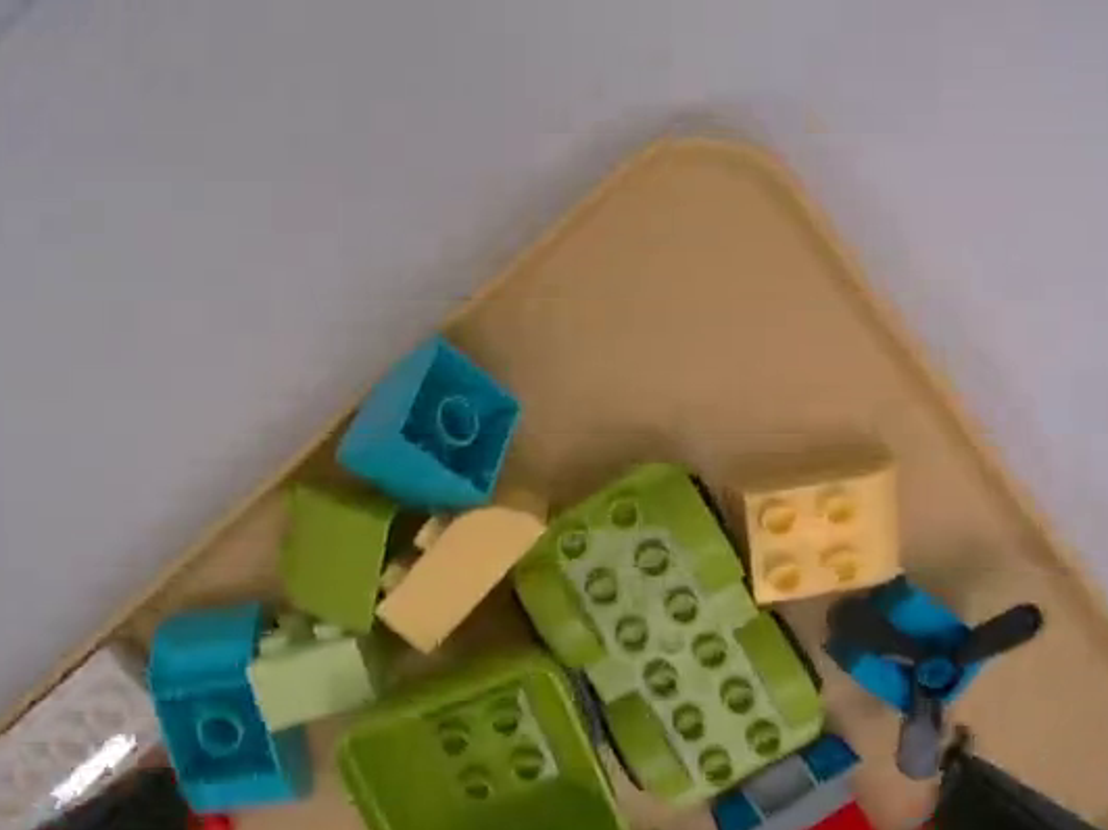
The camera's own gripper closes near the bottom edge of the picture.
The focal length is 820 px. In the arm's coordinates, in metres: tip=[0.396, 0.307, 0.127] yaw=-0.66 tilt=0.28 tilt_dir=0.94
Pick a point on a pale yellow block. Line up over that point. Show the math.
Pale yellow block: pixel (821, 532)
Going straight down, the gripper lands at: (564, 554)
Offset right in the picture: about 0.070 m
Offset up in the picture: about 0.004 m
Picture right, in the arm's axes = (cos(yaw), sin(yaw)) = (cos(-0.66), sin(-0.66)) = (0.790, -0.613)
Picture up, in the arm's axes = (-sin(yaw), cos(yaw)) = (0.613, 0.790)
Move = offset right * picture right + offset up * picture up = 0.070 * (0.790, -0.613) + 0.004 * (0.613, 0.790) = (0.058, -0.040) m
Target = tip + move = (0.396, 0.307) + (0.058, -0.040) = (0.454, 0.267) m
Length of the move = sqrt(0.058^2 + (-0.040)^2) = 0.070 m
Already lined up (within 0.02 m)? 0.070 >= 0.02, so no
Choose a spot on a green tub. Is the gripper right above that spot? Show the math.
Green tub: pixel (478, 793)
Going straight down, the gripper lands at: (564, 554)
Offset right in the picture: about -0.024 m
Offset up in the picture: about -0.068 m
Picture right, in the arm's axes = (cos(yaw), sin(yaw)) = (cos(-0.66), sin(-0.66)) = (0.790, -0.613)
Picture up, in the arm's axes = (-sin(yaw), cos(yaw)) = (0.613, 0.790)
Move = offset right * picture right + offset up * picture up = -0.024 * (0.790, -0.613) + (-0.068) * (0.613, 0.790) = (-0.061, -0.039) m
Target = tip + move = (0.396, 0.307) + (-0.061, -0.039) = (0.335, 0.268) m
Length of the move = sqrt((-0.061)^2 + (-0.039)^2) = 0.072 m
Lined up (within 0.02 m)? 0.072 >= 0.02, so no
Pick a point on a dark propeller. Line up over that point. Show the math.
Dark propeller: pixel (933, 668)
Going straight down, the gripper lands at: (564, 554)
Offset right in the picture: about 0.103 m
Offset up in the picture: about -0.034 m
Picture right, in the arm's axes = (cos(yaw), sin(yaw)) = (cos(-0.66), sin(-0.66)) = (0.790, -0.613)
Picture up, in the arm's axes = (-sin(yaw), cos(yaw)) = (0.613, 0.790)
Move = offset right * picture right + offset up * picture up = 0.103 * (0.790, -0.613) + (-0.034) * (0.613, 0.790) = (0.061, -0.090) m
Target = tip + move = (0.396, 0.307) + (0.061, -0.090) = (0.457, 0.217) m
Length of the move = sqrt(0.061^2 + (-0.090)^2) = 0.109 m
Already lined up (within 0.02 m)? 0.109 >= 0.02, so no
